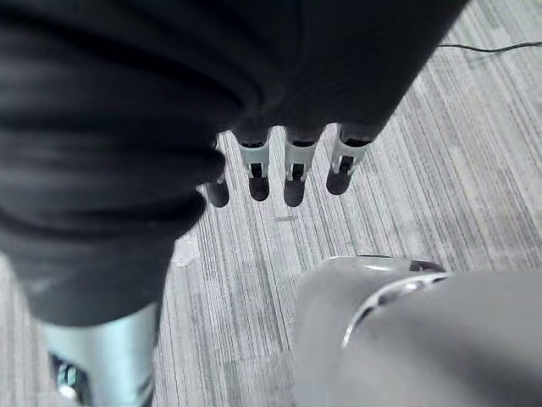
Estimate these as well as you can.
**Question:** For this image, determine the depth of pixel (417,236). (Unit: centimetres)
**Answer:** 53.9 cm

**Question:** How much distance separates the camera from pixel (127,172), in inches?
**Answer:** 2.1 in

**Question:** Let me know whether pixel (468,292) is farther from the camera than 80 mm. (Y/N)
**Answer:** Y

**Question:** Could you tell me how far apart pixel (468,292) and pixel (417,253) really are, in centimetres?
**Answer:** 45.5 cm

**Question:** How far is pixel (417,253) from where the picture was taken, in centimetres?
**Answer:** 53.3 cm

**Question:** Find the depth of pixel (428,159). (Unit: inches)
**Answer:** 21.7 in

